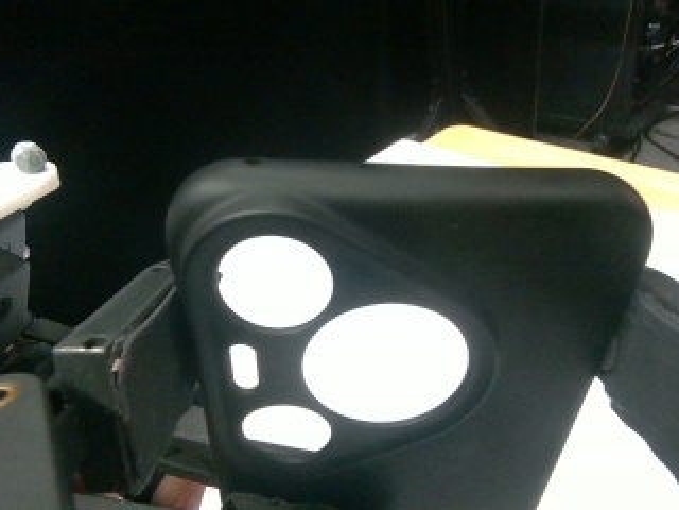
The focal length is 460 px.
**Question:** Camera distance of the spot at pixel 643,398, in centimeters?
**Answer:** Roughly 7.7 cm.

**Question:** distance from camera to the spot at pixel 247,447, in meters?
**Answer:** Roughly 0.089 m.

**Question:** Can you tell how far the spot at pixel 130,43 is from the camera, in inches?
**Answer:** Roughly 35.2 in.

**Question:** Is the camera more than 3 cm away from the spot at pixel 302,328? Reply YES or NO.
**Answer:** YES.

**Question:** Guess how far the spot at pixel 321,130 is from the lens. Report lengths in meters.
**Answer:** Roughly 1.301 m.

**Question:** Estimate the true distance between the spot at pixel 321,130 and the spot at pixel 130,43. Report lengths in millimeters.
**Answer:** Roughly 544 mm.

